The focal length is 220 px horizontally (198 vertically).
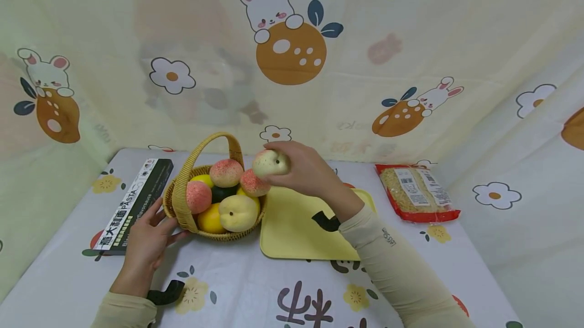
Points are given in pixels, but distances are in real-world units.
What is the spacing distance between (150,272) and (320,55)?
1.775 ft

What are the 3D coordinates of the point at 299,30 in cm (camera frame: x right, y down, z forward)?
(3.0, -26.0, 39.2)

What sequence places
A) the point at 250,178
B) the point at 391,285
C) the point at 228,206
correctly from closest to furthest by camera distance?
the point at 391,285 < the point at 228,206 < the point at 250,178

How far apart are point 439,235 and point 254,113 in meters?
0.600

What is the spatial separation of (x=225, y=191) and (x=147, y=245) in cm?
20.5

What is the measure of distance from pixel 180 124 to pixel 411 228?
695 millimetres

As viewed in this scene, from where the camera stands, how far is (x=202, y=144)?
38.4 centimetres

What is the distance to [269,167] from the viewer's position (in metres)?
0.404

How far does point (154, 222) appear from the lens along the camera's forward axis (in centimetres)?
46.2

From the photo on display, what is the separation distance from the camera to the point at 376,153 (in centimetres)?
72.0

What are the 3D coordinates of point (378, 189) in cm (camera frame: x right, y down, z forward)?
(29.3, 8.6, 68.7)

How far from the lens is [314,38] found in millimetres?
403

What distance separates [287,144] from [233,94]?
0.220 metres

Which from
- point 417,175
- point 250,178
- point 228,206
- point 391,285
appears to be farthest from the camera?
point 417,175

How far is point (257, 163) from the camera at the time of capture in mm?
413

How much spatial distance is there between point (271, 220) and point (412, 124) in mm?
472

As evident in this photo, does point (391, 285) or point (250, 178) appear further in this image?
point (250, 178)

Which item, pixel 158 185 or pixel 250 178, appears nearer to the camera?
pixel 250 178

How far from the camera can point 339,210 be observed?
0.356 metres

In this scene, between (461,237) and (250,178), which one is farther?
(461,237)

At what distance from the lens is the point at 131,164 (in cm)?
65.0

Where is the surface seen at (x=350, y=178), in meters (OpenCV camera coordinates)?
(0.213, 0.051, 0.704)

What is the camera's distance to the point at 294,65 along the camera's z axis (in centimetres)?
44.6
